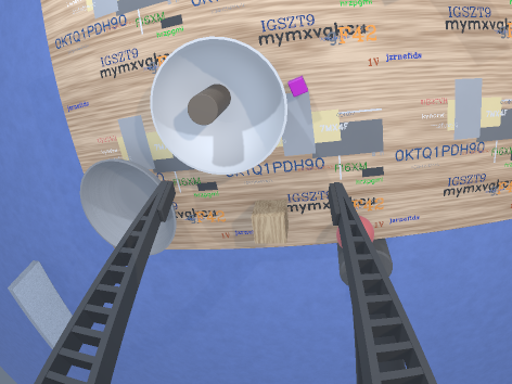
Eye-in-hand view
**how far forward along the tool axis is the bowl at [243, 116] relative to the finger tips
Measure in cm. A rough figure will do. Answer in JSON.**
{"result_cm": 30}

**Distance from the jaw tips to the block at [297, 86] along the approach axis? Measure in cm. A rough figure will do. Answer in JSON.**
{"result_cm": 28}

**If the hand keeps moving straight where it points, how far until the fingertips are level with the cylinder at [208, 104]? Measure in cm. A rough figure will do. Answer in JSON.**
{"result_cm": 24}

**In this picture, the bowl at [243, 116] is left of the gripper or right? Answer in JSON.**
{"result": "left"}

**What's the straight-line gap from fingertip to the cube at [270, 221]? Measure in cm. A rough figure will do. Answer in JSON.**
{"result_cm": 33}

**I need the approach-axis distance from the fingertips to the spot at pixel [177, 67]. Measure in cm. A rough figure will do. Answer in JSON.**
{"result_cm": 29}

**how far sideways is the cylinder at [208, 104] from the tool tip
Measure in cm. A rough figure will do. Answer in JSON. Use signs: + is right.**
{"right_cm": -7}

